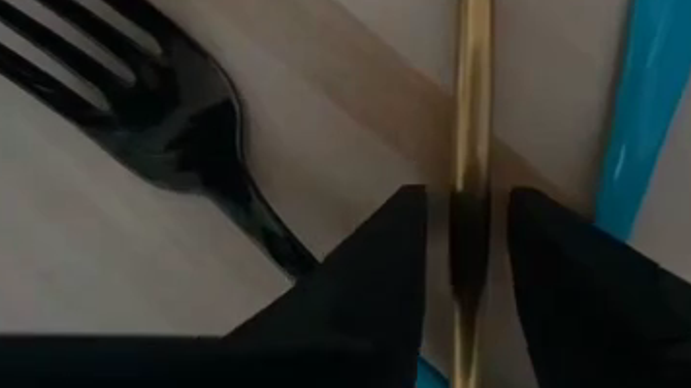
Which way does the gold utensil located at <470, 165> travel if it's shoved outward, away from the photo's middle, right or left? right
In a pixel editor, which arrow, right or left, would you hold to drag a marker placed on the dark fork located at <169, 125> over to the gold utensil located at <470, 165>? right
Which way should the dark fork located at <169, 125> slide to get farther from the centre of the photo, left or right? left
